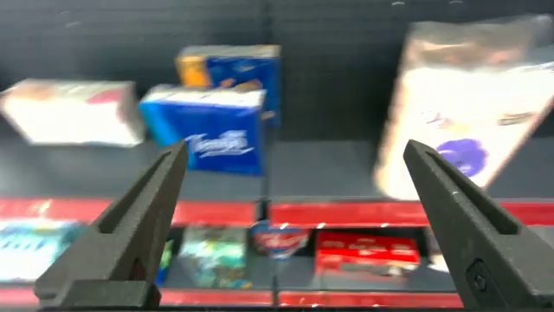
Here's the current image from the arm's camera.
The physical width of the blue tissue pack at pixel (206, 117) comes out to 16.8 cm.
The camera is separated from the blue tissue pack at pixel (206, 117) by 39.1 cm.
